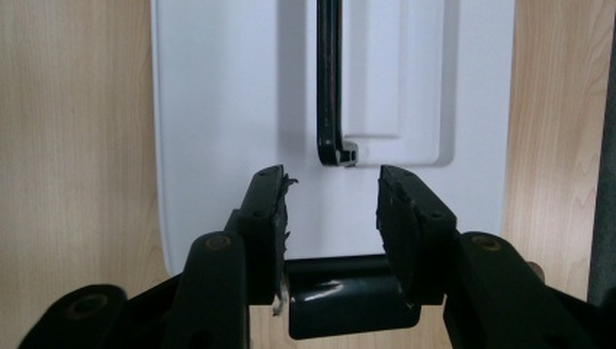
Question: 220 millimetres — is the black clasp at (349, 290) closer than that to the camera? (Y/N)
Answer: Y

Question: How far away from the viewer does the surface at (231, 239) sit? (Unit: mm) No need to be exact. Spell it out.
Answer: seventy-one millimetres

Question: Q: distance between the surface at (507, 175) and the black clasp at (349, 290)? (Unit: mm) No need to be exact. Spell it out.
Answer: two hundred seventy-two millimetres

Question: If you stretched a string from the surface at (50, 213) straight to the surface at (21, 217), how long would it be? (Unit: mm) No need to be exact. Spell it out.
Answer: twenty-one millimetres

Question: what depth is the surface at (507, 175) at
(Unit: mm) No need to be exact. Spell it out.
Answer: three hundred thirty-two millimetres

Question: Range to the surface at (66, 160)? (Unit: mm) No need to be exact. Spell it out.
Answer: two hundred sixty millimetres

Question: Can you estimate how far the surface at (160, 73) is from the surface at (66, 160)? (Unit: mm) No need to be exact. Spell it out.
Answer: one hundred eighty-nine millimetres

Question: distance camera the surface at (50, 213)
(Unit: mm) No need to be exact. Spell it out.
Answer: two hundred sixty-one millimetres

